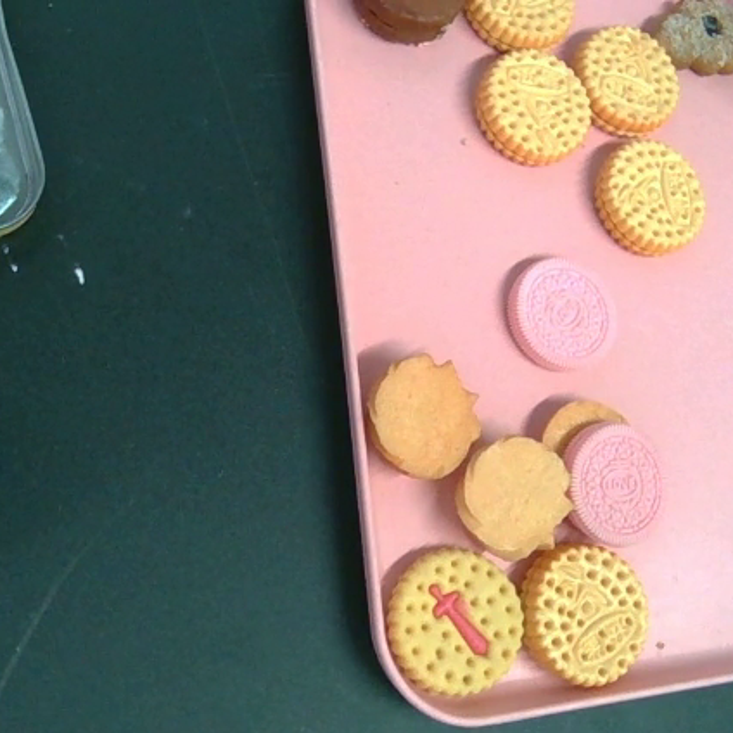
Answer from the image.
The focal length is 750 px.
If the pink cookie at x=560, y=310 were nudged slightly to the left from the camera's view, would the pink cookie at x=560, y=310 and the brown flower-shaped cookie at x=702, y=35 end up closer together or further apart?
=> further apart
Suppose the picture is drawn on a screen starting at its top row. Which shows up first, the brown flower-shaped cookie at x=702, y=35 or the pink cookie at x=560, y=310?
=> the brown flower-shaped cookie
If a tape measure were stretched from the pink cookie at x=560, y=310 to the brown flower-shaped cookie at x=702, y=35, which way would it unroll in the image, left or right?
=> right
